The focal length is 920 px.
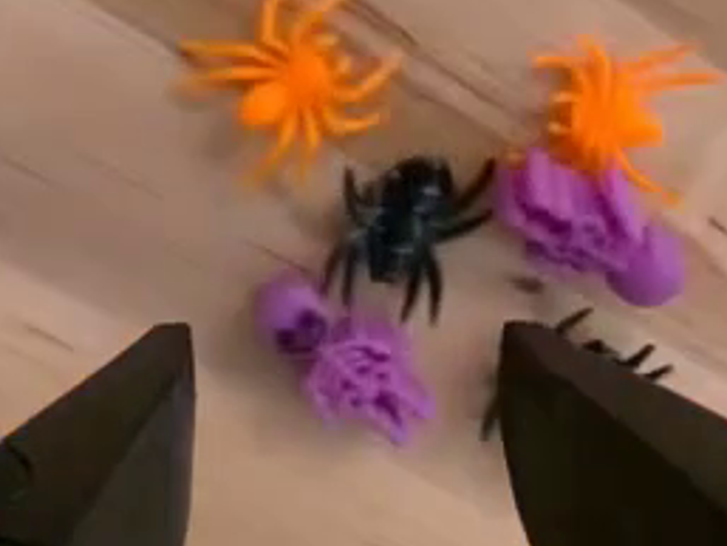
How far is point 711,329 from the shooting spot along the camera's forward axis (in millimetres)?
168

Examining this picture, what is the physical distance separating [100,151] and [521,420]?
77 mm

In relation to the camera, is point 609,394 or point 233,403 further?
point 233,403

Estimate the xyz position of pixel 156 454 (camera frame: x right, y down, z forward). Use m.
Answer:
(-0.018, 0.016, 0.081)

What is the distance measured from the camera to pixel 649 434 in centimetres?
7.9

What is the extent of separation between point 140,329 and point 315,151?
0.136ft

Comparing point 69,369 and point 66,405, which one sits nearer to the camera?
point 66,405

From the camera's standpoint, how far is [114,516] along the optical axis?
0.227ft

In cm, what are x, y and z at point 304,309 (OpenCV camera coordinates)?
(-1.0, 0.6, 15.2)

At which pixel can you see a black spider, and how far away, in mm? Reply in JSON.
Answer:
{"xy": [405, 227], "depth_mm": 147}

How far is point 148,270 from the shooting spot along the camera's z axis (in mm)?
147

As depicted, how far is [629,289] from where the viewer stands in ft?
0.501

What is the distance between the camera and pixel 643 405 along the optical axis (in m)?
0.085

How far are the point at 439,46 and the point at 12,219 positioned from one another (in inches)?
2.85

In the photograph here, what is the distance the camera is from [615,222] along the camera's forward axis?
14.6 centimetres

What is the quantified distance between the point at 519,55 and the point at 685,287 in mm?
51

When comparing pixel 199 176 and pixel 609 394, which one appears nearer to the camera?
pixel 609 394

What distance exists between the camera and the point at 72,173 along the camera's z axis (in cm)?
13.9
